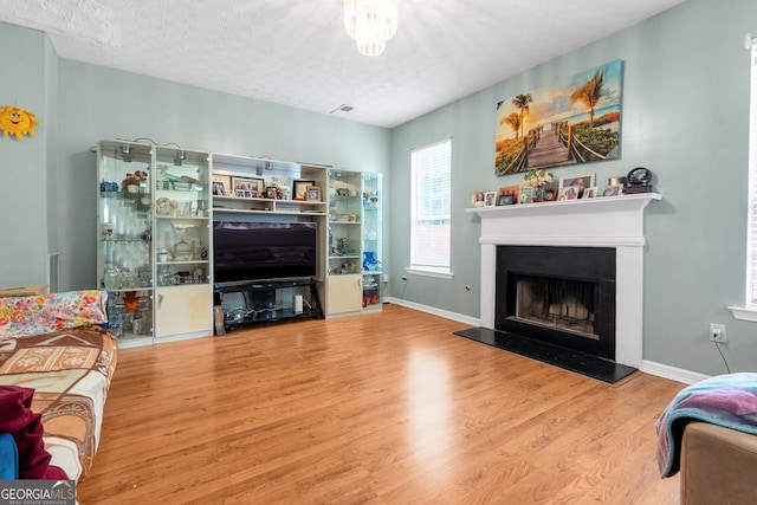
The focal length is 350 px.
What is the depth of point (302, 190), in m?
4.703
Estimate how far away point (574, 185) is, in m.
3.244
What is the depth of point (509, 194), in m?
3.840
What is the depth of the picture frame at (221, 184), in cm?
417.6
